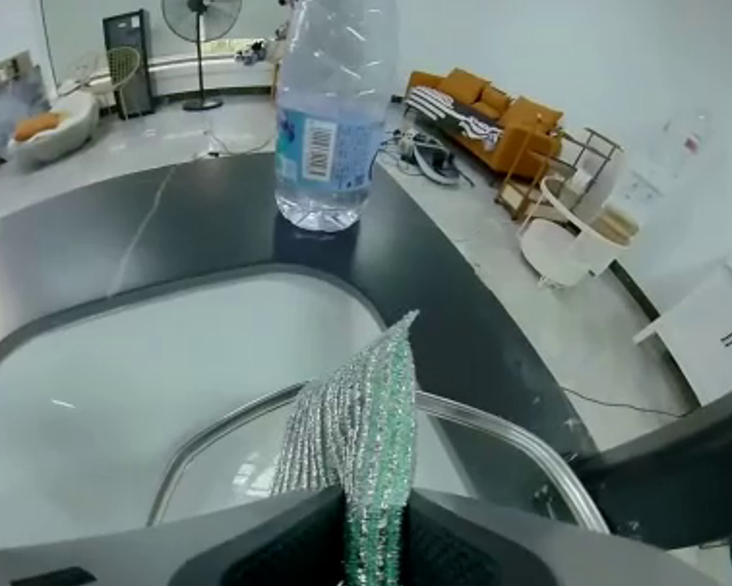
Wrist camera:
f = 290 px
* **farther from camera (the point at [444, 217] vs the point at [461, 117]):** the point at [461, 117]
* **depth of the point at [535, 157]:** 6.3 ft
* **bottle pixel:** [332, 84]
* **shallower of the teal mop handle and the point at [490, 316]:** not visible
